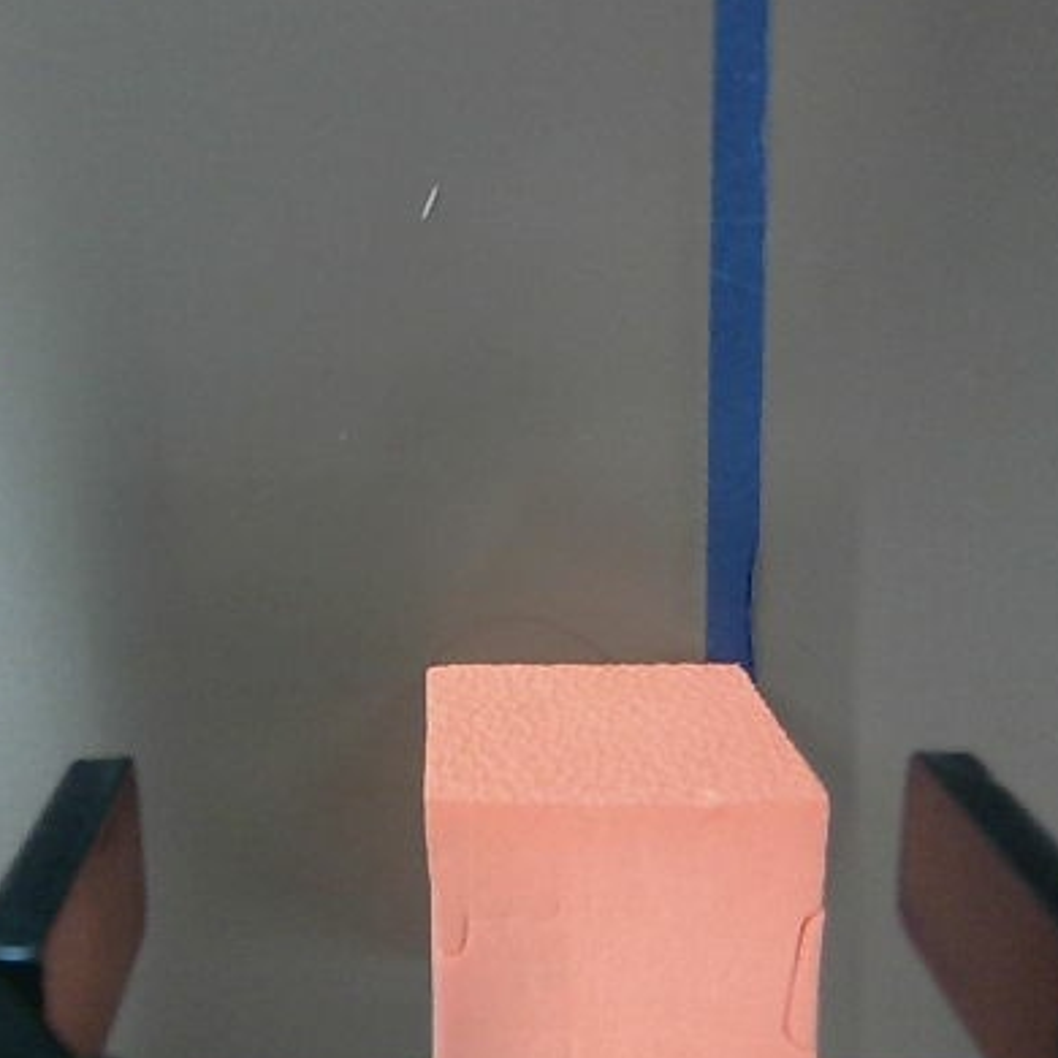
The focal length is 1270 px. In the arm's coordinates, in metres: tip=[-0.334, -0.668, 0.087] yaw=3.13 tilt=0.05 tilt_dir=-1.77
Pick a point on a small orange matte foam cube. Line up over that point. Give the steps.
Small orange matte foam cube: pixel (625, 809)
Spot straight below the gripper: (492, 611)
Error right in the picture ≈ 0.017 m
Error up in the picture ≈ -0.015 m
Picture right, in the arm's axes = (cos(yaw), sin(yaw)) = (cos(3.13), sin(3.13)) = (-1.000, 0.012)
Picture up, in the arm's axes = (-sin(yaw), cos(yaw)) = (-0.012, -1.000)
Move = error right · picture right + error up · picture up = 0.017 · (-1.000, 0.012) + (-0.015) · (-0.012, -1.000) = (-0.017, 0.015) m
New position = tip + move = (-0.334, -0.668) + (-0.017, 0.015) = (-0.351, -0.653) m
Distance to move = √((-0.017)² + 0.015²) = 0.023 m
Already lined up (within 0.02 m)? 0.023 ≥ 0.02, so no
